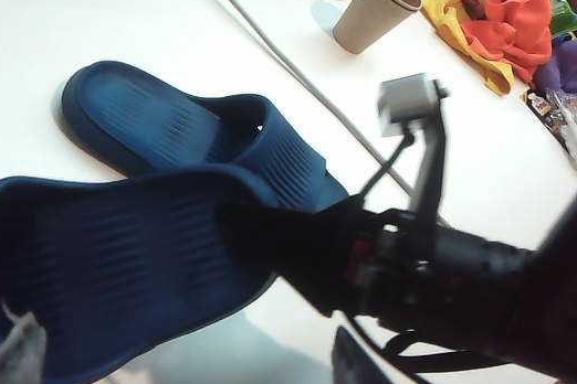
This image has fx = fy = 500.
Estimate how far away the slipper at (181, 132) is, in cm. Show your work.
Real span ~ 23.0 cm
Edge pixels: (62, 104), (325, 166)
Span in the image = sqrt((325 - 62)**2 + (166 - 104)**2) = 270 px
Depth = focal length * real span / span in the image = 500 * 23.0 / 270 = 42.6 cm
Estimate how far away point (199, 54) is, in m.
0.535
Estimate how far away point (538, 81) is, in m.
0.891
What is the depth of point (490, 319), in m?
0.236
